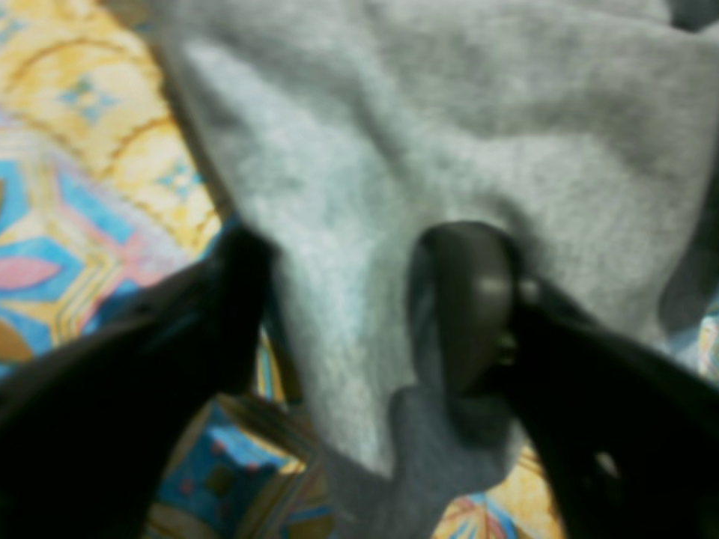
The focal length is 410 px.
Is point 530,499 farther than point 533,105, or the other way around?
point 530,499

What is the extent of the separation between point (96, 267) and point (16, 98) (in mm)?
46

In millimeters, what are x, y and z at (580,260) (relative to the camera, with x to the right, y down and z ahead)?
(68, -3, 124)

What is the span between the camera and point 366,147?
4.38 inches

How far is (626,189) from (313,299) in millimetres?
105

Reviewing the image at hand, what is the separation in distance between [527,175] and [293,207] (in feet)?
0.23

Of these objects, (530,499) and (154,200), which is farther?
(530,499)

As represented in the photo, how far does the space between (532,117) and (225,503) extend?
0.15 meters

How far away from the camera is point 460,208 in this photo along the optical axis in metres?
0.12

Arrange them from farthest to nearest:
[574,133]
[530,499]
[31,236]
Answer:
[530,499] > [574,133] > [31,236]

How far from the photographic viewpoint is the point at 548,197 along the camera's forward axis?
12.3 centimetres

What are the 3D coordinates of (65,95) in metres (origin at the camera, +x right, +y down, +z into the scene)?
(-0.076, -0.045, 0.106)

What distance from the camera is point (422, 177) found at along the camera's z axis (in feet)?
0.38

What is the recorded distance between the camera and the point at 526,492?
0.15 metres

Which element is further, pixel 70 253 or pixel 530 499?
pixel 530 499

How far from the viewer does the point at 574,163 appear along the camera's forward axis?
12.5 cm

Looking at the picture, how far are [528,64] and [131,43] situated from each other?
112mm

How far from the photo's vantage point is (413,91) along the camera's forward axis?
0.11m

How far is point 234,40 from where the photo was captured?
99mm

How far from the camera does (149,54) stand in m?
0.11

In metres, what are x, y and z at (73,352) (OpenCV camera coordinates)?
(-0.043, 0.013, 0.061)

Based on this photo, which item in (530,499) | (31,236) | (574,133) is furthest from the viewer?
(530,499)

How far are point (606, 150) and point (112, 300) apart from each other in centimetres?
15.2
